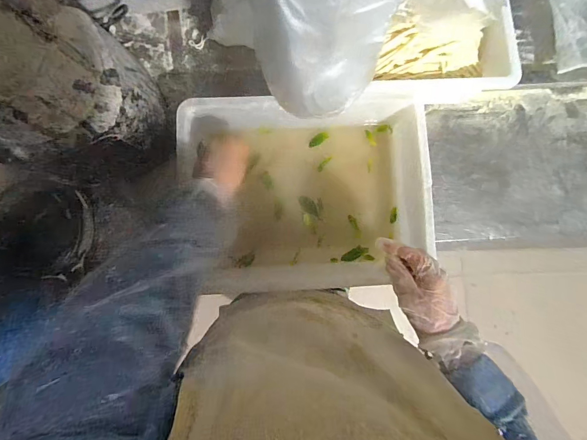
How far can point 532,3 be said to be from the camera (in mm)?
607

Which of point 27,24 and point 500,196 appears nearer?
point 27,24

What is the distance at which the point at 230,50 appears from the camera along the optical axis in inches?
23.15

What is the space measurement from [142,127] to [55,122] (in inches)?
4.30

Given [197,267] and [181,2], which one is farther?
[181,2]

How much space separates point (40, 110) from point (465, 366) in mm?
495

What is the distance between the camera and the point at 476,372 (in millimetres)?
364

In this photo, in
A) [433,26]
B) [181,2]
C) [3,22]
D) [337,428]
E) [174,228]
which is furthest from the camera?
[181,2]

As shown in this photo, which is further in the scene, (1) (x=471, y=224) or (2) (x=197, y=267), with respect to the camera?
(1) (x=471, y=224)

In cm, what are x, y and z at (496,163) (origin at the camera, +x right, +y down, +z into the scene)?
(35.4, -10.1, 60.8)

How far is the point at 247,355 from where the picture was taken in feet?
1.04

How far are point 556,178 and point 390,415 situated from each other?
1.844ft

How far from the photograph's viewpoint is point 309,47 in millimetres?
321

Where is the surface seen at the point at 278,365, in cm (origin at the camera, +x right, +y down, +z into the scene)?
(-1.2, 11.7, 30.1)

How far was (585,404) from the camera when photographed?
1.65 meters

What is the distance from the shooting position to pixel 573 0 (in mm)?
577

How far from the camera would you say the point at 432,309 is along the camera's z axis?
38.8 centimetres

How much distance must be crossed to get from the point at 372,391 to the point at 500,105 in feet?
1.81

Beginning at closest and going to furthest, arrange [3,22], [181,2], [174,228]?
[3,22] < [174,228] < [181,2]

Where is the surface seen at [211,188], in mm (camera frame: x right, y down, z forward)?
(-95, -38, 413)

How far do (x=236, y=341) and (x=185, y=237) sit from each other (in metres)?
0.12

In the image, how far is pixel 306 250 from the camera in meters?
0.58

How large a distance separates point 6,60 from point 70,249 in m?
0.31
